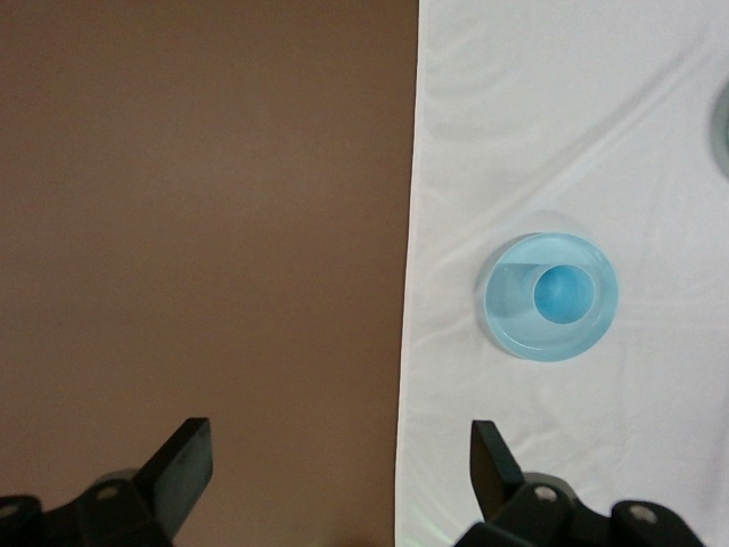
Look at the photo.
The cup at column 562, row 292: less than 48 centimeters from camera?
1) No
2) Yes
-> 1
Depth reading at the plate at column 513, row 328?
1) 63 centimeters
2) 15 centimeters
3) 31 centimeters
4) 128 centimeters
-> 1
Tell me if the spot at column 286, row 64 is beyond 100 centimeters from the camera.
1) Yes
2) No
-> 2
